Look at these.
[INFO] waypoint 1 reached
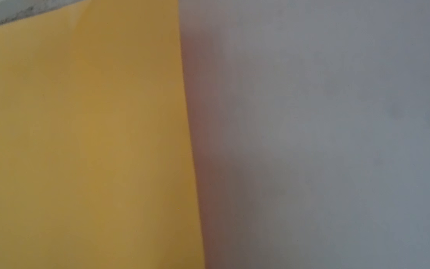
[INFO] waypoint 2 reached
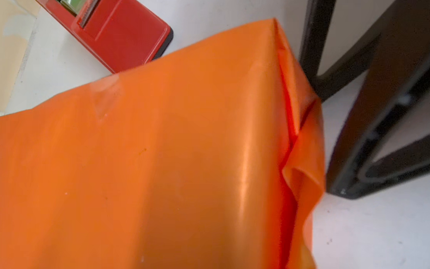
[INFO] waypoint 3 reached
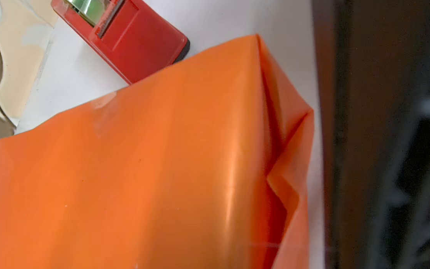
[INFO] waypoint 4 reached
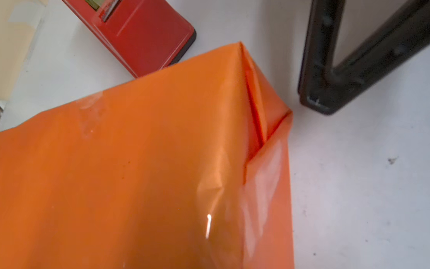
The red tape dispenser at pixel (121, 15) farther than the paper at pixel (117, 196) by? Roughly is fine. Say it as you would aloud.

Eight centimetres.

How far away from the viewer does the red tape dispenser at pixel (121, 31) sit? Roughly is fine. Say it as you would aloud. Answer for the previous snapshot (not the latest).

Nineteen centimetres.

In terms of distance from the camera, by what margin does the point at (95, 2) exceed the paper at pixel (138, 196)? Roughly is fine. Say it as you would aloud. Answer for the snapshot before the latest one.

Thirteen centimetres.

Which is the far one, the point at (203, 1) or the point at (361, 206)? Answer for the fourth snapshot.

The point at (203, 1).

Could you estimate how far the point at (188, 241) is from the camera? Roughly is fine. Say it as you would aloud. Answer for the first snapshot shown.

Ten centimetres.

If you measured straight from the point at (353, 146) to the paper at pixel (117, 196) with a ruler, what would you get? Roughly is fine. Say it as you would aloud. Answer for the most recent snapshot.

Twelve centimetres.

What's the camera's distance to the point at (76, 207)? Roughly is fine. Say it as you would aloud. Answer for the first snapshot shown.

Eleven centimetres.

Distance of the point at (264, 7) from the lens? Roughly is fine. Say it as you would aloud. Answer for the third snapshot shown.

Twenty-one centimetres.

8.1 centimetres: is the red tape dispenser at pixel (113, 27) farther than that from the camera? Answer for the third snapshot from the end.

Yes.

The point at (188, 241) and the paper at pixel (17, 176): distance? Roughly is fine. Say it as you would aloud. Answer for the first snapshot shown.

Ten centimetres.

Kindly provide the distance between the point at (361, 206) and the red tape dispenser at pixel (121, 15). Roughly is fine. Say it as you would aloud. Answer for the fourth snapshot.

Eighteen centimetres.

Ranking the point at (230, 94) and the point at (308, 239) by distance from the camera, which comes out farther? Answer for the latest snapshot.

The point at (308, 239).

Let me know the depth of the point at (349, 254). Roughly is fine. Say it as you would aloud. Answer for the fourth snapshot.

Twelve centimetres.

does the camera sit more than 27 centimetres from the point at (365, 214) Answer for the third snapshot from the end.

No.

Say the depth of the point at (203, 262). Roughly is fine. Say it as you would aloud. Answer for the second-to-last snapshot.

Seven centimetres.

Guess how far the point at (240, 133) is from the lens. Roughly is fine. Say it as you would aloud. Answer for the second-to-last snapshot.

Nine centimetres.

